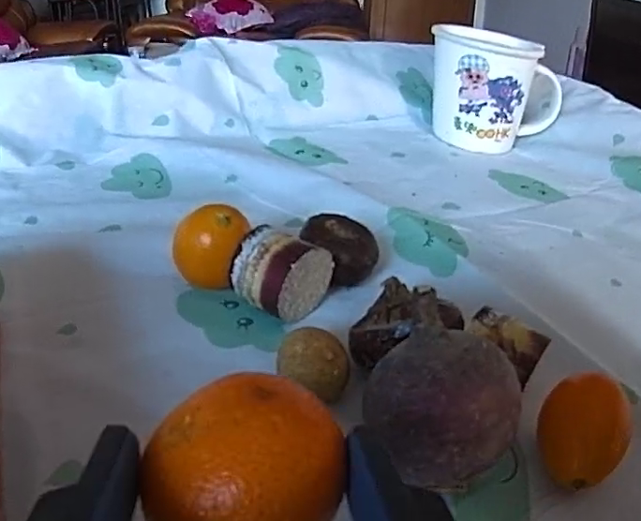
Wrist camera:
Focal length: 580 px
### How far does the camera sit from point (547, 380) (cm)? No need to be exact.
Looks like 22 cm.

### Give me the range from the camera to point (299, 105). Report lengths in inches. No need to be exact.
Roughly 19 in.

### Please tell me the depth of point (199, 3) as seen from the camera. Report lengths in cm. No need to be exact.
Somewhere near 367 cm.

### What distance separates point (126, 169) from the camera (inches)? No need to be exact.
Point (126, 169) sits about 15 in away.

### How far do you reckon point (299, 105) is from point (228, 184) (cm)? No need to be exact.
Just about 16 cm.

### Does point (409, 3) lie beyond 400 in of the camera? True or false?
false

